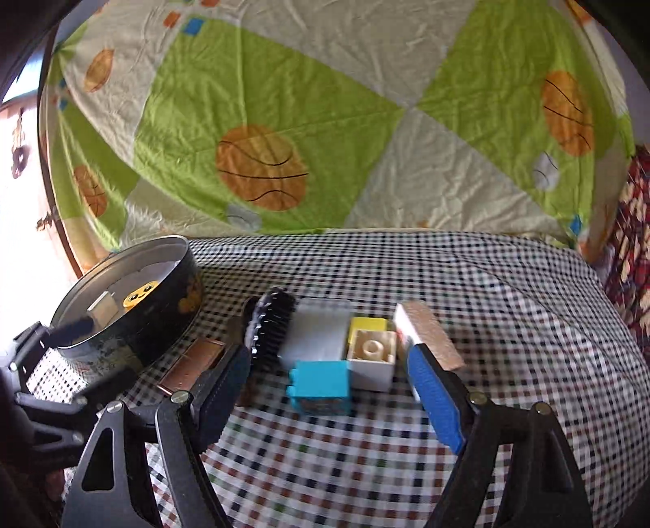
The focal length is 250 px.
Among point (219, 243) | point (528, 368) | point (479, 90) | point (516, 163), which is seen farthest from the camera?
point (219, 243)

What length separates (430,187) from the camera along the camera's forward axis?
0.353 metres

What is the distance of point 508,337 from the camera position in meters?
0.203

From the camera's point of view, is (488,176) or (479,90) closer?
(479,90)

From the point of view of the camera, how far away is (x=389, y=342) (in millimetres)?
178

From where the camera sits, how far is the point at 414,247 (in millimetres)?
372

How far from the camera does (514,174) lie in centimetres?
29.5

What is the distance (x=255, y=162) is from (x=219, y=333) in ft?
0.888

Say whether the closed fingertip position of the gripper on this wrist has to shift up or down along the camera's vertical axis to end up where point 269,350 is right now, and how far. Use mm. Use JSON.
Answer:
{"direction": "down", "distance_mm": 23}

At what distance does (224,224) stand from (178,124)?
0.226 meters

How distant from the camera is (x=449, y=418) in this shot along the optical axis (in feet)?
0.222

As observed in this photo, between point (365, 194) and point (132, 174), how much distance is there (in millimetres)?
514

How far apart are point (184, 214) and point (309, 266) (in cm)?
32.2

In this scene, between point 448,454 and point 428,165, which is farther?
point 428,165

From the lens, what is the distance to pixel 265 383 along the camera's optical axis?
199mm

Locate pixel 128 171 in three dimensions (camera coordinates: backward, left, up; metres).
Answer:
(-0.395, 0.455, 0.247)

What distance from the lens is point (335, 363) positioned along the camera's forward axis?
176 mm

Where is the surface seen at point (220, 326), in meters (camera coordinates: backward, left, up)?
(-0.264, 0.123, -0.054)

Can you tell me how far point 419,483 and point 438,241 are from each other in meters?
0.343

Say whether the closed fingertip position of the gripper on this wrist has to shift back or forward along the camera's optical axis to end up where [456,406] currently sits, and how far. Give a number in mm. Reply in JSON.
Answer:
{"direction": "back", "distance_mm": 63}

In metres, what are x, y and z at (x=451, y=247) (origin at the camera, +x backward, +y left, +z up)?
(-0.356, -0.193, 0.049)

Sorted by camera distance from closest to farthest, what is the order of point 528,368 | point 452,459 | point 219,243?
point 452,459 < point 528,368 < point 219,243

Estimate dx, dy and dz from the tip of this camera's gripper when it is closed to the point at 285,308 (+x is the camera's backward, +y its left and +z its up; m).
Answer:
(-0.088, 0.038, 0.011)

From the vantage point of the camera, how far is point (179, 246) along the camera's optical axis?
1.163ft

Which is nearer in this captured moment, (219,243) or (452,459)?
(452,459)

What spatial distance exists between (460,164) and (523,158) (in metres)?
0.120

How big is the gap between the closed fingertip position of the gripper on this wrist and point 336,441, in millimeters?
83
